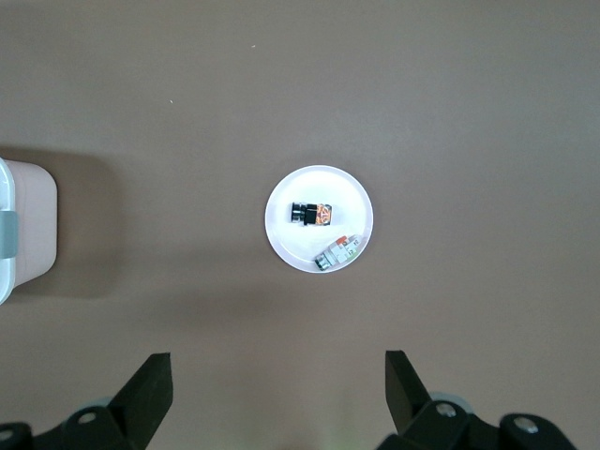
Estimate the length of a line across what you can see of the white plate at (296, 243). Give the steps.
Actual size ~ 18.4 cm
Edge pixels: (265, 219), (372, 219)
Size in pixels = 372 - 265 = 107 px
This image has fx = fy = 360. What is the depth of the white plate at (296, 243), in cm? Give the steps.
Depth = focal length * actual size / size in pixels = 360 * 18.4 / 107 = 61.9 cm
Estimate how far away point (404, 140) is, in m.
0.62
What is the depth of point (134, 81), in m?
0.61
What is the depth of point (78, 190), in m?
0.63
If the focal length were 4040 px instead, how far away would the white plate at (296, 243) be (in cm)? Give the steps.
Depth = focal length * actual size / size in pixels = 4040 * 18.4 / 107 = 694.7 cm
